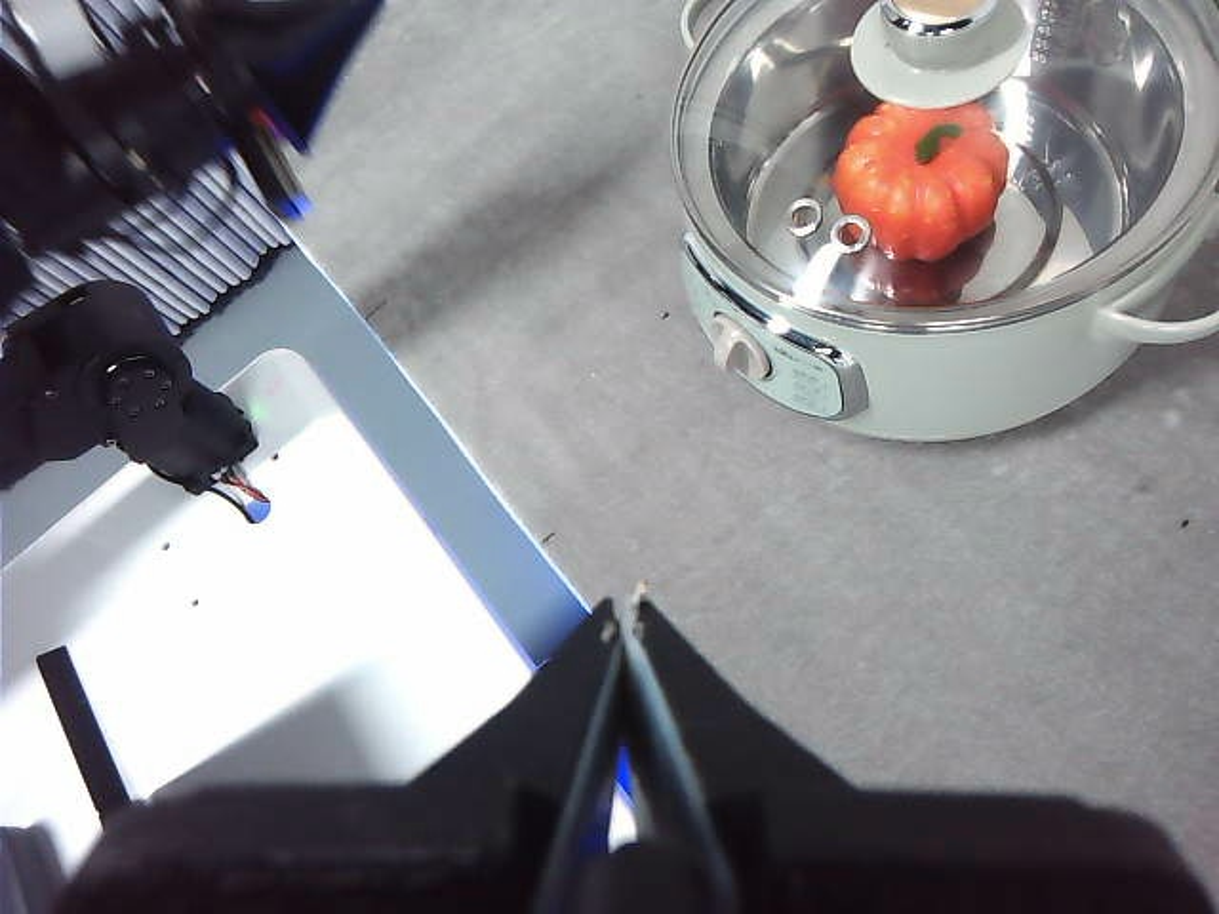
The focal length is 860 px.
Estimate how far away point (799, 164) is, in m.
0.50
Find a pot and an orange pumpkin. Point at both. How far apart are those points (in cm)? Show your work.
Pot: at (972, 343), depth ≈ 35.3 cm
Orange pumpkin: at (920, 172), depth ≈ 41.0 cm
Offset across the image ≈ 8.9 cm
Depth offset = 41.0 - 35.3 = 5.7 cm
Total distance = sqrt(offset across the image^2 + depth offset^2) = sqrt(8.9^2 + 5.7^2) = 10.6 cm
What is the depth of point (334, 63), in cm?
39.0
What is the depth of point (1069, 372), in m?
0.39
